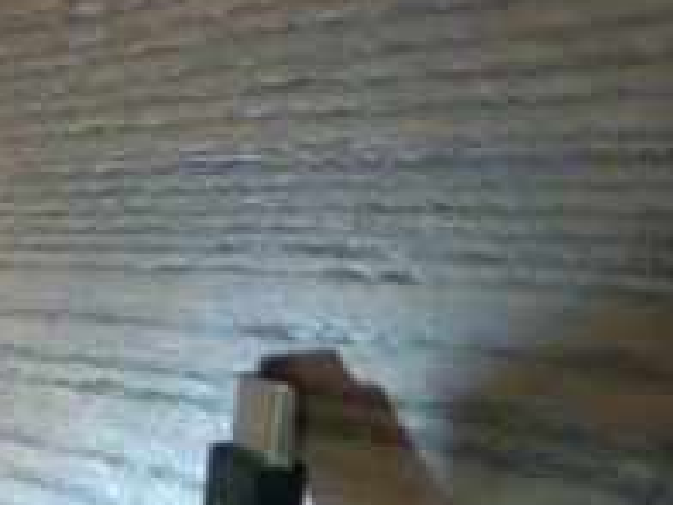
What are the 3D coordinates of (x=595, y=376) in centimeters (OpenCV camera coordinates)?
(1.8, 0.9, 8.1)

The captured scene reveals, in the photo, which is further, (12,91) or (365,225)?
(12,91)

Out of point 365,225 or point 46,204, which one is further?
point 46,204

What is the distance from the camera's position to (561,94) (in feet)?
0.247

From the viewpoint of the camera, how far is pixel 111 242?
0.364 ft

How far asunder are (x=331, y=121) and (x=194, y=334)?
0.030 metres

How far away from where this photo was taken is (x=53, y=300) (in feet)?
0.398

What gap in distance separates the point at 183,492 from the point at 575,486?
0.048m

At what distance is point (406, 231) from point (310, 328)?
1.5 cm

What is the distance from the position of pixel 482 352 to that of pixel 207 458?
3.0cm

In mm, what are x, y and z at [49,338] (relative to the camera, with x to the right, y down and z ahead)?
(-33, 10, 124)

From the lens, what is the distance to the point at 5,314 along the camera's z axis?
0.422 feet

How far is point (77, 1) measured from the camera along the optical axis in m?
0.103

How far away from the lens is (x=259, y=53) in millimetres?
91

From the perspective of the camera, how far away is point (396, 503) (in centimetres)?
9.8

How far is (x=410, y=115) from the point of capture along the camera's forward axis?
84 mm

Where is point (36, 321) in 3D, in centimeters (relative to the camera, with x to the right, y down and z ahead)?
(-3.4, 0.8, 12.5)

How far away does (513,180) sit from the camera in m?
0.080
